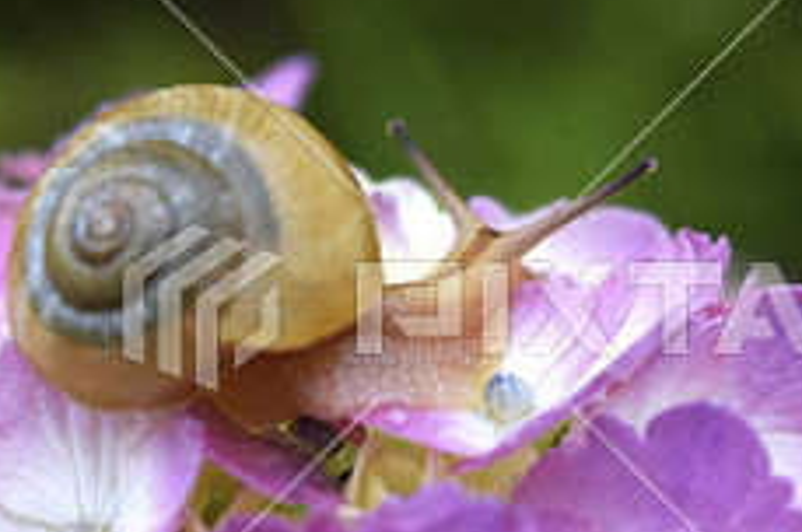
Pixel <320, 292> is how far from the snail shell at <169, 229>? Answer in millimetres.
Looks like 11 millimetres.
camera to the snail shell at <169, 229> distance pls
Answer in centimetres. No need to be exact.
About 15 centimetres from the camera.
